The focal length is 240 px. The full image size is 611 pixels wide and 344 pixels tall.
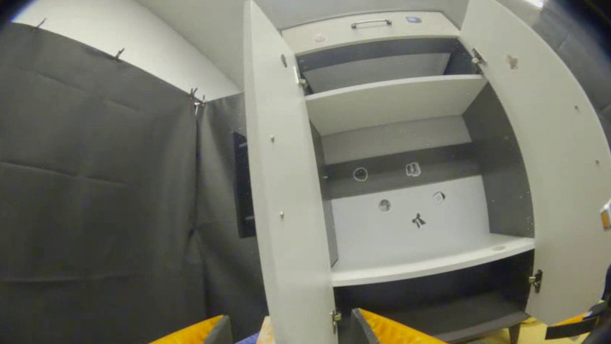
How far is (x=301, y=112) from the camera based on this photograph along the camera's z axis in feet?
1.697

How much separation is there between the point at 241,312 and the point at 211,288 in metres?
0.214

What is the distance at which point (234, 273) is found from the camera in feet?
3.428

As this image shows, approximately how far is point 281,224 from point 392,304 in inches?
21.42

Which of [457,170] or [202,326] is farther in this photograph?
[457,170]

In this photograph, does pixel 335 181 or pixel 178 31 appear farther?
pixel 178 31

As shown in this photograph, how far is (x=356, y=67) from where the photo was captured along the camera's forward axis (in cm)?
71.8

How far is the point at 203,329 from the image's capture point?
0.108m

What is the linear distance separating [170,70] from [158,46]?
0.327m

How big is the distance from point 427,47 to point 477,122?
11.51 inches

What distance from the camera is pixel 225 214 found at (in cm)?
115.5

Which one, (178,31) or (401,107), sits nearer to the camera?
(401,107)

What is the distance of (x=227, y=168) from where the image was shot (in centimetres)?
125.1

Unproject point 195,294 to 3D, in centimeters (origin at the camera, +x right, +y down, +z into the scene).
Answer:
(-52.5, 66.5, 92.7)

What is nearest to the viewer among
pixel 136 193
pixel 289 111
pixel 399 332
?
pixel 399 332

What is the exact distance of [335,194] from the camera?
0.754 meters

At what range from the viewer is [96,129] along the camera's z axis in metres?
0.718

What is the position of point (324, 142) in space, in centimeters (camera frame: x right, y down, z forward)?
(6.6, -11.6, 81.7)

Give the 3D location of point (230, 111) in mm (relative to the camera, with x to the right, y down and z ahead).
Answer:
(-456, -434, 1395)

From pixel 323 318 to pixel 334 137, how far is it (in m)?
0.631

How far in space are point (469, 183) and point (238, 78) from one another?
9.792 ft

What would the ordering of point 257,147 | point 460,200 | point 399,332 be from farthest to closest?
point 460,200 > point 257,147 > point 399,332

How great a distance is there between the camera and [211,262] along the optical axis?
1.071 meters
